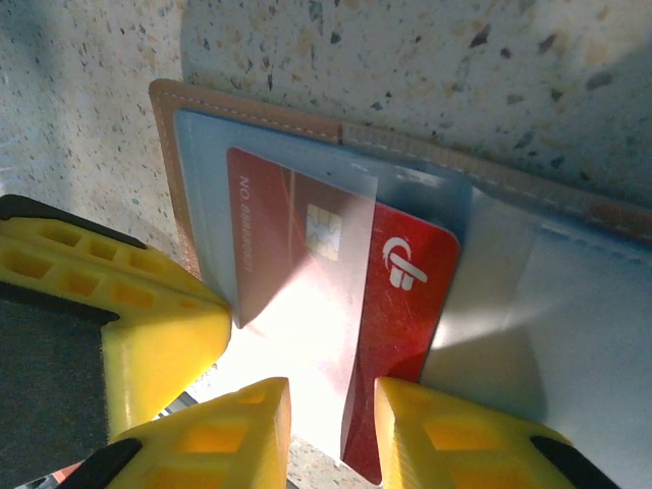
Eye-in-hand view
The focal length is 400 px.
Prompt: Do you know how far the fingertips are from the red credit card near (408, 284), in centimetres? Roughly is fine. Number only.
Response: 4

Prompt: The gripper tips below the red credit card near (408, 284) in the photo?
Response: yes

